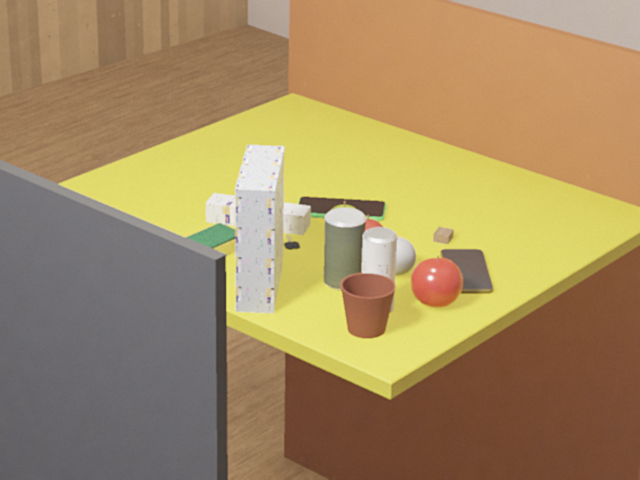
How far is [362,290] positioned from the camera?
8.381 feet

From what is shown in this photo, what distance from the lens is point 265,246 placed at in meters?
2.536

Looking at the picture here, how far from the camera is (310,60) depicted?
133.95 inches

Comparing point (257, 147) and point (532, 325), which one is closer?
point (257, 147)

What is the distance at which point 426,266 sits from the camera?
8.482ft

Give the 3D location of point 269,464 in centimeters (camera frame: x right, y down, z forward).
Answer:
(-11.8, 52.5, 384.4)

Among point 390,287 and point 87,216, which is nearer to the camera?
point 87,216

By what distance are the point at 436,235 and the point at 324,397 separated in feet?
3.207

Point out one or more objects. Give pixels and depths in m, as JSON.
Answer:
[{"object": "phone", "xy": [330, 203], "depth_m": 2.947}]

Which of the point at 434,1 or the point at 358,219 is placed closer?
the point at 358,219

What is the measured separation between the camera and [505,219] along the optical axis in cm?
292.0

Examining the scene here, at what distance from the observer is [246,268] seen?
100.56 inches

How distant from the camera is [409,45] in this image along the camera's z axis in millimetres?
3214

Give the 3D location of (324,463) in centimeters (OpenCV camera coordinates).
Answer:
(1.0, 51.5, 378.5)

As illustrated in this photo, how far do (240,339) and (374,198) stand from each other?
4.794ft

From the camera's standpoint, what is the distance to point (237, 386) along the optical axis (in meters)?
4.158

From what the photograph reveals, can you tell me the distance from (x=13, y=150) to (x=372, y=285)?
3.178 m

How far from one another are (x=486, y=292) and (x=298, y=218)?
1.224ft
